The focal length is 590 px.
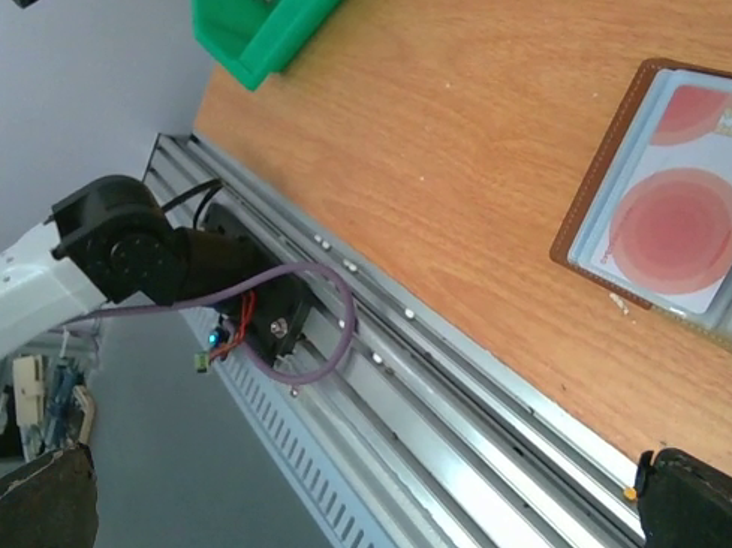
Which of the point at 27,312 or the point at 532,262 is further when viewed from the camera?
the point at 27,312

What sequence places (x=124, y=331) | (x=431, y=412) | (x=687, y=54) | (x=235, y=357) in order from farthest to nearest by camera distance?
1. (x=124, y=331)
2. (x=235, y=357)
3. (x=431, y=412)
4. (x=687, y=54)

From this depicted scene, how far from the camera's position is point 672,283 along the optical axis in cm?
24.0

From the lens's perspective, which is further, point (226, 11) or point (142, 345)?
point (142, 345)

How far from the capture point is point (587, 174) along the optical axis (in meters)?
0.285

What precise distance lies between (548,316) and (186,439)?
0.386 m

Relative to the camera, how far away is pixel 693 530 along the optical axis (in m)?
0.078

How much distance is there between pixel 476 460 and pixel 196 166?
0.458 metres

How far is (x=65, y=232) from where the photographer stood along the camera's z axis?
1.328ft

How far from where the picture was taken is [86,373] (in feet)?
2.592

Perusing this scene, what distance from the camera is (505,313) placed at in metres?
0.314

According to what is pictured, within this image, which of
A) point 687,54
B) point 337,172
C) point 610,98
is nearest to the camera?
point 687,54

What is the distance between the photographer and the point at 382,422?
37.3 centimetres

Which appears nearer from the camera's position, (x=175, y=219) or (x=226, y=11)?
(x=226, y=11)

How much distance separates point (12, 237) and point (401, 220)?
1.799ft

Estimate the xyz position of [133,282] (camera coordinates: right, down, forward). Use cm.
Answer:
(-16.4, 0.6, 41.5)

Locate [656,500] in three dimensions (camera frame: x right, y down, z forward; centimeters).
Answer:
(4.3, 3.4, 8.8)

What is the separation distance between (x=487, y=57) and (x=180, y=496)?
0.454 metres

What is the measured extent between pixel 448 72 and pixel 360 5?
131 millimetres

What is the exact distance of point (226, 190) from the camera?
0.576m

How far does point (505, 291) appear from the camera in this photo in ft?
1.038

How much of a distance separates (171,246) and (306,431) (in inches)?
6.49

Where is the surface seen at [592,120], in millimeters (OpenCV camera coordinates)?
(113, -77, 293)
